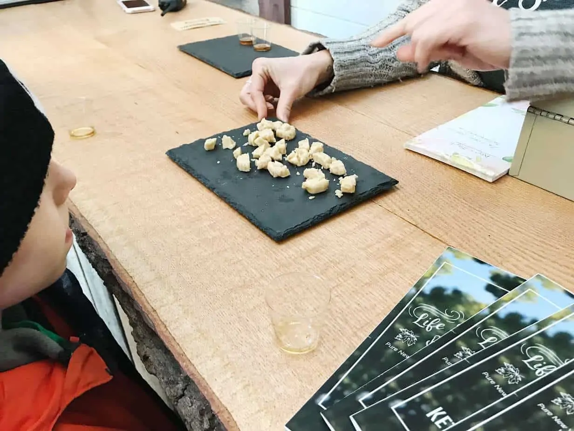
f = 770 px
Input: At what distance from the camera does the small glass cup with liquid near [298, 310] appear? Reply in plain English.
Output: The distance between the lens and the small glass cup with liquid near [298, 310] is 55.3 centimeters.
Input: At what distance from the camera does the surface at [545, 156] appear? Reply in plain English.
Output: The distance between the lens and the surface at [545, 156] is 64.6 centimeters.
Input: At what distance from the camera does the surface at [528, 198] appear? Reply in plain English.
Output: The distance between the lens and the surface at [528, 198] is 64.9 centimeters.
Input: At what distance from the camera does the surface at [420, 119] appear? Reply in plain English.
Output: The distance between the lens and the surface at [420, 119] is 78.3 centimeters.
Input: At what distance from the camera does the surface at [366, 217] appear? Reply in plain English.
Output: The distance between the lens and the surface at [366, 217] is 63.6 centimeters.
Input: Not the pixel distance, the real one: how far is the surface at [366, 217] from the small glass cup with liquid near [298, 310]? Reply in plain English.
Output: Between the surface at [366, 217] and the small glass cup with liquid near [298, 310], the distance is 12.1 centimeters.
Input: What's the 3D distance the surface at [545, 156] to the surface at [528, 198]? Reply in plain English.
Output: Between the surface at [545, 156] and the surface at [528, 198], the distance is 3.8 centimeters.
